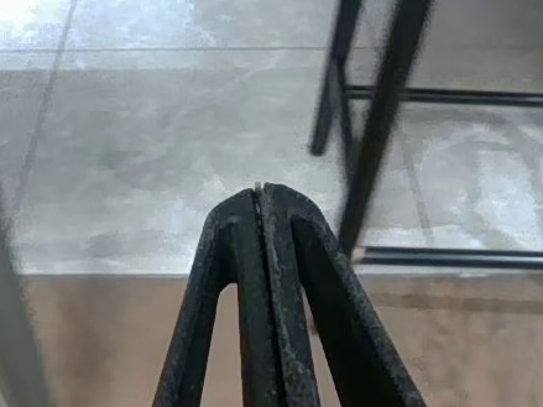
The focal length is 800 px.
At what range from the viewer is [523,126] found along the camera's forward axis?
1344 millimetres

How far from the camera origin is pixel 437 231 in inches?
45.04

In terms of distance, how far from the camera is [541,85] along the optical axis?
1.447m

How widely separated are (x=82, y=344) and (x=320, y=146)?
493 millimetres

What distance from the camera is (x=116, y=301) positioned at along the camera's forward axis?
1.018 metres

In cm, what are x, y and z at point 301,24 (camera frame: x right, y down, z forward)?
(5.2, -34.5, 158.6)

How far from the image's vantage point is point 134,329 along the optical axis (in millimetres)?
984

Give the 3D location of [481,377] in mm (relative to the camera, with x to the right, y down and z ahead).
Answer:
(243, 205, 953)

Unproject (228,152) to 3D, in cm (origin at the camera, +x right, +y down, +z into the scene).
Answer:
(-7.1, -7.8, 126.3)

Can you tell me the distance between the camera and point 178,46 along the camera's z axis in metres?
1.507

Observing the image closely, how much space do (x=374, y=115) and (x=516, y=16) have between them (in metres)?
0.920

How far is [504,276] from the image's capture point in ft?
3.551

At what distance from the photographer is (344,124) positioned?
1.010 meters

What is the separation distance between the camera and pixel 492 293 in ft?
3.471

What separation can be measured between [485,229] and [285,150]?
32.6 centimetres
